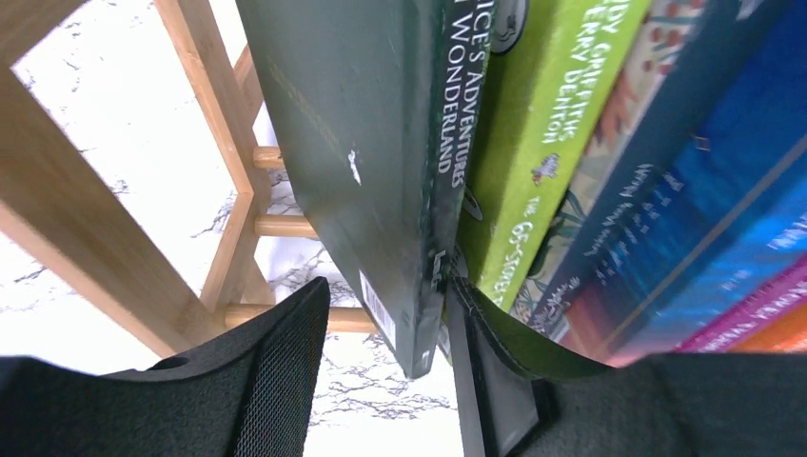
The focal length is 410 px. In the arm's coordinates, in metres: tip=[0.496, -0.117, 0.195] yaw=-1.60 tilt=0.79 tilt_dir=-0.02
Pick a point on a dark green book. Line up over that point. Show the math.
Dark green book: pixel (371, 66)
Spot straight below the gripper: (387, 284)
Offset right in the image ≈ -0.001 m
Offset up in the image ≈ 0.063 m
Image right, in the arm's axes = (cos(yaw), sin(yaw)) = (cos(-1.60), sin(-1.60)) = (-0.029, -1.000)
Image up, in the arm's axes = (-sin(yaw), cos(yaw)) = (1.000, -0.029)
Move = offset right × image right + offset up × image up = -0.001 × (-0.029, -1.000) + 0.063 × (1.000, -0.029) = (0.063, -0.001) m
Target = tip + move = (0.496, -0.117) + (0.063, -0.001) = (0.559, -0.118) m
Length of the move = √(0.063² + (-0.001)²) = 0.063 m
Already lined up (within 0.02 m)? 0.063 ≥ 0.02, so no
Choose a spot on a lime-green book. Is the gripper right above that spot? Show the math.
Lime-green book: pixel (561, 38)
Spot straight below the gripper: (387, 284)
Offset right in the image ≈ 0.038 m
Offset up in the image ≈ 0.063 m
Image right, in the arm's axes = (cos(yaw), sin(yaw)) = (cos(-1.60), sin(-1.60)) = (-0.029, -1.000)
Image up, in the arm's axes = (-sin(yaw), cos(yaw)) = (1.000, -0.029)
Move = offset right × image right + offset up × image up = 0.038 × (-0.029, -1.000) + 0.063 × (1.000, -0.029) = (0.062, -0.040) m
Target = tip + move = (0.496, -0.117) + (0.062, -0.040) = (0.558, -0.157) m
Length of the move = √(0.062² + (-0.040)²) = 0.074 m
Lined up (within 0.02 m)? 0.074 ≥ 0.02, so no
